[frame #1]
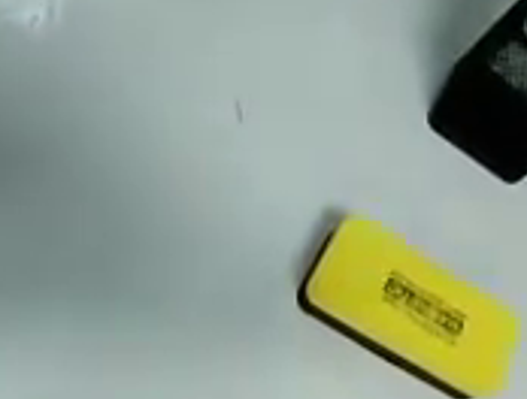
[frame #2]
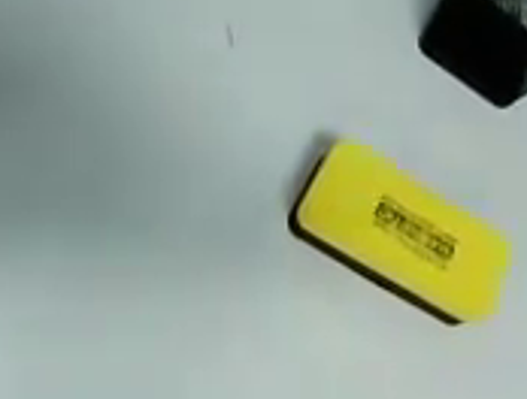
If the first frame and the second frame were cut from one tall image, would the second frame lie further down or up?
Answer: down
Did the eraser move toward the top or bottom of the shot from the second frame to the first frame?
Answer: bottom
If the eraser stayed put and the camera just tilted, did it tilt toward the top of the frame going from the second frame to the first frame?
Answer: yes
